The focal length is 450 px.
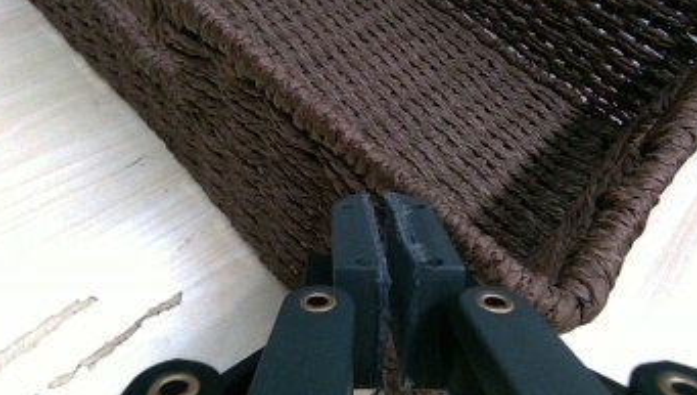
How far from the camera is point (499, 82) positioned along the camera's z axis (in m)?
0.319

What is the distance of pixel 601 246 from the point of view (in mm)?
101

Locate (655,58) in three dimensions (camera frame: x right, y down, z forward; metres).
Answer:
(0.187, -0.085, 0.273)

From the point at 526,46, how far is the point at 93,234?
0.309 meters

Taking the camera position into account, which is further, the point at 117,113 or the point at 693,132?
the point at 117,113

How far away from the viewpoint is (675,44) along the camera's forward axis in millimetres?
264

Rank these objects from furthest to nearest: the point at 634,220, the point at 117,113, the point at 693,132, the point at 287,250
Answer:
the point at 117,113
the point at 287,250
the point at 693,132
the point at 634,220

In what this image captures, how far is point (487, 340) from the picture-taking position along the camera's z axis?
6.3 cm

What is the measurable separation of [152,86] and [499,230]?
19.7 cm

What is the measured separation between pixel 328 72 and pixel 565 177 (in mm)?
165

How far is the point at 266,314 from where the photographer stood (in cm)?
20.5

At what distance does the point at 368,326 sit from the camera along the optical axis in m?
0.079

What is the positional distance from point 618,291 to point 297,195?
0.652 ft

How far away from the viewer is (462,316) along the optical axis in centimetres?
6.9

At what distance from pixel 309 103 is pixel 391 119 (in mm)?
174

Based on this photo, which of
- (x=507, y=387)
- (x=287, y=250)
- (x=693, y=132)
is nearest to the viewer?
(x=507, y=387)

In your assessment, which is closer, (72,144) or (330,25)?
(72,144)

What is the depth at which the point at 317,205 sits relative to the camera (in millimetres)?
140

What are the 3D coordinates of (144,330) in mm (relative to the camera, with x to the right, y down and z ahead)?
(-90, 58, 192)

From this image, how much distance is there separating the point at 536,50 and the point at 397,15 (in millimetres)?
107

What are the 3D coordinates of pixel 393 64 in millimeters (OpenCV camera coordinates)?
(32, -94, 315)

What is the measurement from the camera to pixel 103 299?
196 millimetres

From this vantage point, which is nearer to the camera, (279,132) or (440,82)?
(279,132)
